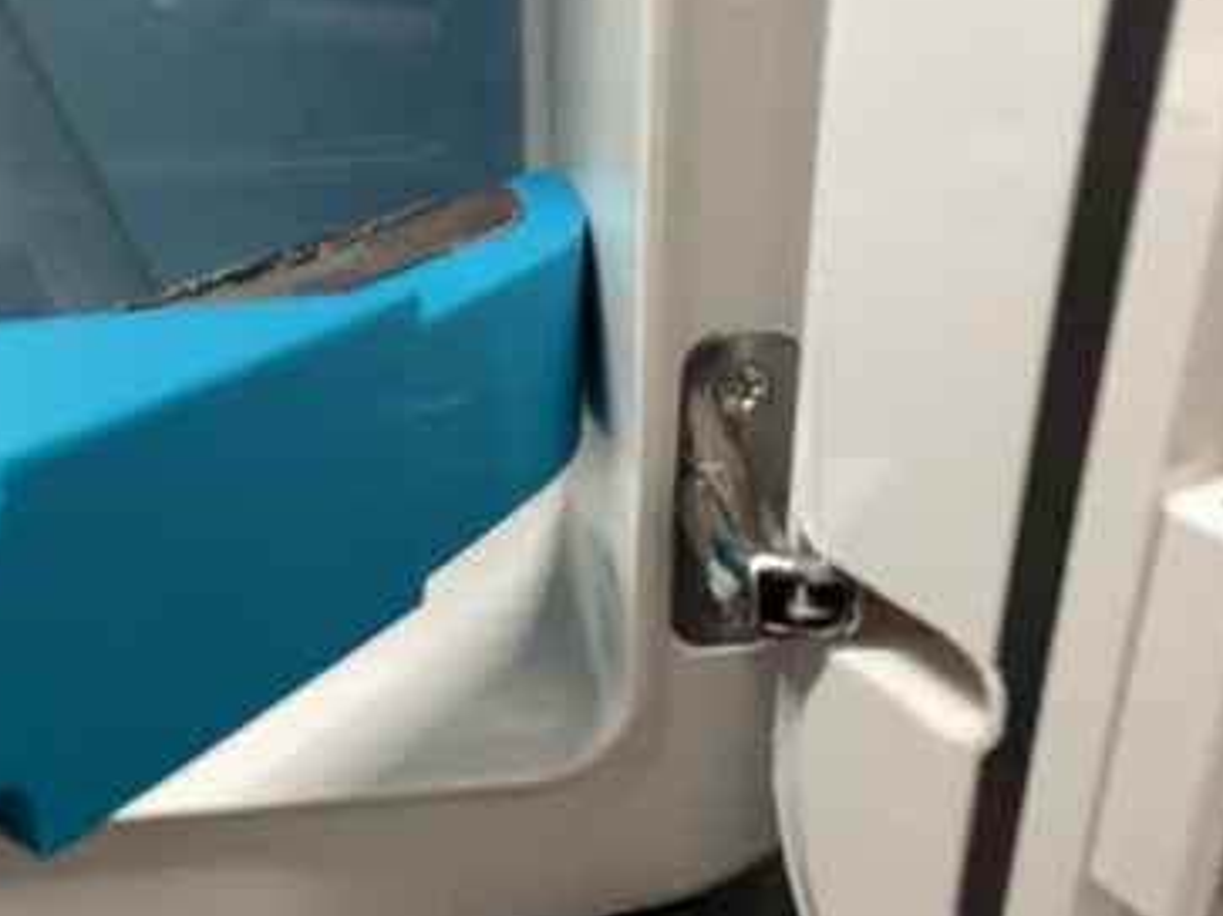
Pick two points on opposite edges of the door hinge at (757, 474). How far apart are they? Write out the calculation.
True size: about 2.9 cm
Opposite edges: (748, 336), (770, 642)
Size in pixels = sqrt((770 - 748)^2 + (642 - 336)^2) = 307 px
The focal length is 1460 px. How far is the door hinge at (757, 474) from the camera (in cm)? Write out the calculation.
Distance = focal length * true size / size in pixels = 1460 * 2.9 / 307 = 13.8 cm
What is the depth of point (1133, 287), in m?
0.097
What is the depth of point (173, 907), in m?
0.161
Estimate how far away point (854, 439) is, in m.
0.126
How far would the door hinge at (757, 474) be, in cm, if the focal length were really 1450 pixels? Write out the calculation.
Distance = focal length * true size / size in pixels = 1450 * 2.9 / 307 = 13.7 cm
